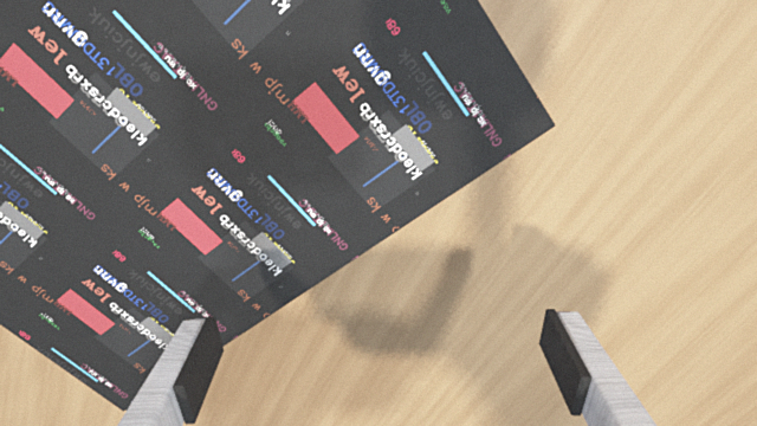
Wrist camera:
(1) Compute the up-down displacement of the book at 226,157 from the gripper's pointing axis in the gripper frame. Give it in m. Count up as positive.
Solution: 0.028
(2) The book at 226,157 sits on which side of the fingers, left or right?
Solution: left
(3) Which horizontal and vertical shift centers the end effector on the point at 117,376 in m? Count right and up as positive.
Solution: [-0.106, -0.065]
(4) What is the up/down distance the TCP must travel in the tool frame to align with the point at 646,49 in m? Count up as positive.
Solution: 0.057
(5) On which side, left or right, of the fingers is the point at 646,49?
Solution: right
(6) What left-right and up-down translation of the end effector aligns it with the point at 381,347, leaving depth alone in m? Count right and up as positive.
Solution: [0.001, -0.070]
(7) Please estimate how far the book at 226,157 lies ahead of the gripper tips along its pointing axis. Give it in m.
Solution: 0.045
